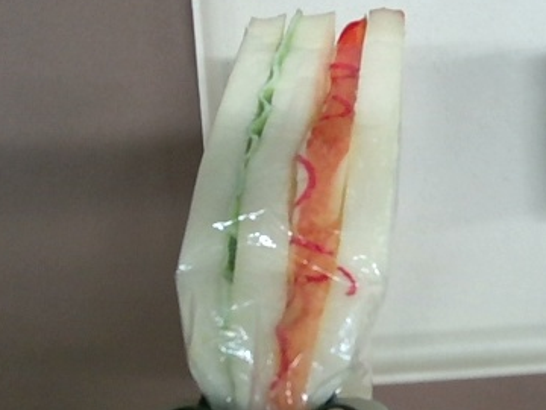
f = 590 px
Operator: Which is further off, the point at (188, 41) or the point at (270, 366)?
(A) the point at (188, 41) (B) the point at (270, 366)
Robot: A
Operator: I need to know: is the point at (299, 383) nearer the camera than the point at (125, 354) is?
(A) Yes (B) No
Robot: A
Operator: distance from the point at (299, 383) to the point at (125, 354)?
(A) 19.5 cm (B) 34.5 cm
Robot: A
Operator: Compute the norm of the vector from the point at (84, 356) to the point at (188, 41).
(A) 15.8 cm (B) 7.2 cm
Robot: A
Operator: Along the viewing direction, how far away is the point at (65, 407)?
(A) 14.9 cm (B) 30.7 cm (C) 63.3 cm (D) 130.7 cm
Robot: B
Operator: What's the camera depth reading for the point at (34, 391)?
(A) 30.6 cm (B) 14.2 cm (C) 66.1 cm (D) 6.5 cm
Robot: A
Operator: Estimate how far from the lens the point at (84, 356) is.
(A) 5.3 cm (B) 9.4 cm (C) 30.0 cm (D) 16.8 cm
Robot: C
